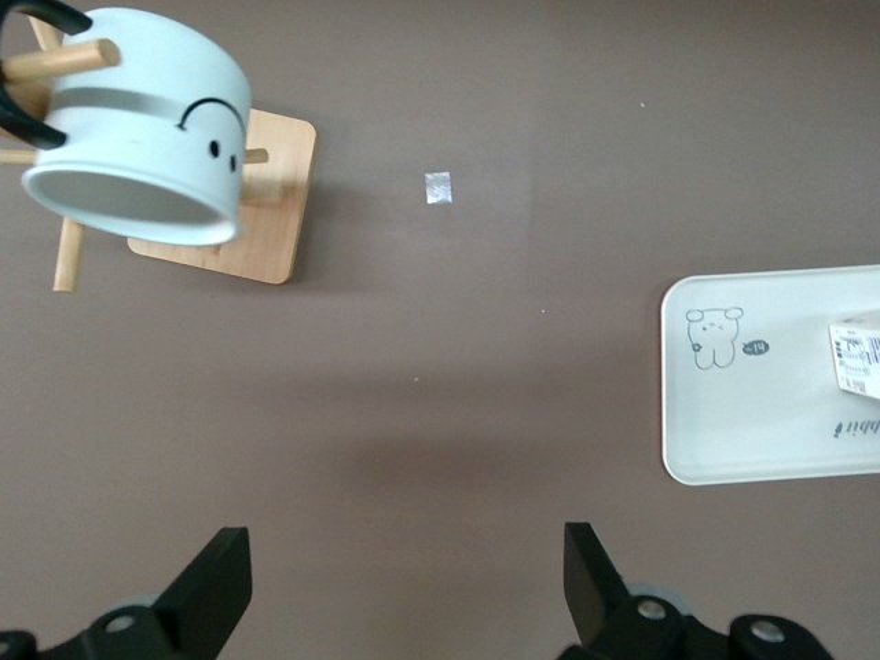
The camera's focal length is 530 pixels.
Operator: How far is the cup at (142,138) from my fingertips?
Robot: Roughly 197 millimetres.
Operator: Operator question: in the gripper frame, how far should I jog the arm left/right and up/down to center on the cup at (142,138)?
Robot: 118 millimetres to the left / 140 millimetres up.
